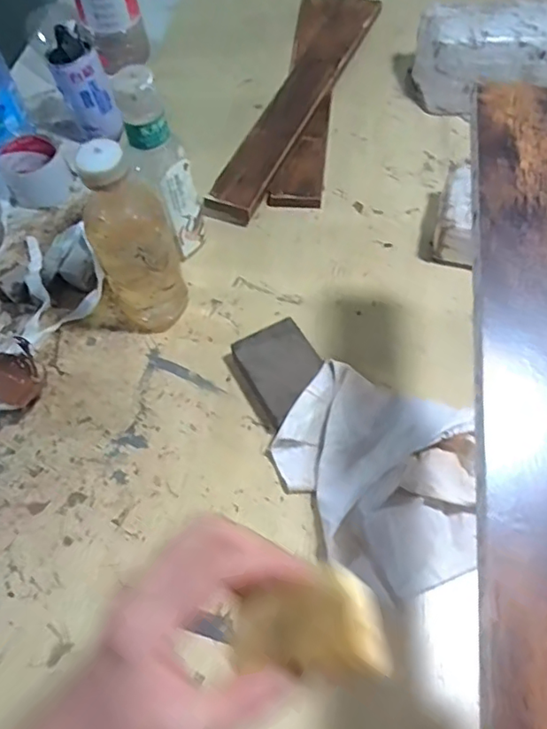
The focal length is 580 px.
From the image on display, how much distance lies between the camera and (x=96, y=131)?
78.0 centimetres

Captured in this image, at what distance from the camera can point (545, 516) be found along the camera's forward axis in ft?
0.941

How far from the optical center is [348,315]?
2.029 ft

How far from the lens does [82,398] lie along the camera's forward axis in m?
0.580

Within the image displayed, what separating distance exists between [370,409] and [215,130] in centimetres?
44.4

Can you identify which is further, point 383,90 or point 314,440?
point 383,90

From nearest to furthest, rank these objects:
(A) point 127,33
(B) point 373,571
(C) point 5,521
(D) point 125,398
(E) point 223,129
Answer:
1. (B) point 373,571
2. (C) point 5,521
3. (D) point 125,398
4. (E) point 223,129
5. (A) point 127,33

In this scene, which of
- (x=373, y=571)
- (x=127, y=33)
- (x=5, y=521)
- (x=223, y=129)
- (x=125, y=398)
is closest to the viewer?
(x=373, y=571)

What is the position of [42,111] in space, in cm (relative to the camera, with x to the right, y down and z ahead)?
(-33.7, -36.9, 85.3)

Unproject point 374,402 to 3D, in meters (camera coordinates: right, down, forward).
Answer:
(0.093, 0.036, 0.541)

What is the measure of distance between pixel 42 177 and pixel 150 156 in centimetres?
22.3

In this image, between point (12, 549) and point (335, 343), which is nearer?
point (12, 549)

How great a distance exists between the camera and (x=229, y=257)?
67.2 centimetres

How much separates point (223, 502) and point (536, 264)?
1.045ft

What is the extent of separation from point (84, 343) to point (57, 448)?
0.122 metres

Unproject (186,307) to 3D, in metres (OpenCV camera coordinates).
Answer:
(-0.094, -0.061, 0.627)

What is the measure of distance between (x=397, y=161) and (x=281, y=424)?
0.405m

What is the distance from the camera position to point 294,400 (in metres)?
0.535

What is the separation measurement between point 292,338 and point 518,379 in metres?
0.280

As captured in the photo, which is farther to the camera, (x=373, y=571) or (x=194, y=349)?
(x=194, y=349)

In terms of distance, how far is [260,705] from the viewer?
0.251 meters

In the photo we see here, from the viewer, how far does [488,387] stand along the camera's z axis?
315mm

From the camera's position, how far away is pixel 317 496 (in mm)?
503
